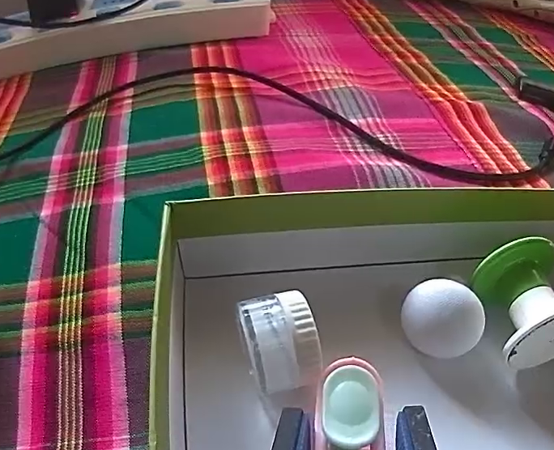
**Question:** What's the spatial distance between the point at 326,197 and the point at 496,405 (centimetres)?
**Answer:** 8.4 centimetres.

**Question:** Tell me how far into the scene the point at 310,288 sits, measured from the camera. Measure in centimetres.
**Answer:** 16.8 centimetres.

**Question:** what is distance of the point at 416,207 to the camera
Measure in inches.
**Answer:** 6.3 inches.

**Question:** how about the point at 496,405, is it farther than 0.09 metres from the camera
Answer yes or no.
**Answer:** Yes.

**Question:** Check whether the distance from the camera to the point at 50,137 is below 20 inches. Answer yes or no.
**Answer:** Yes.

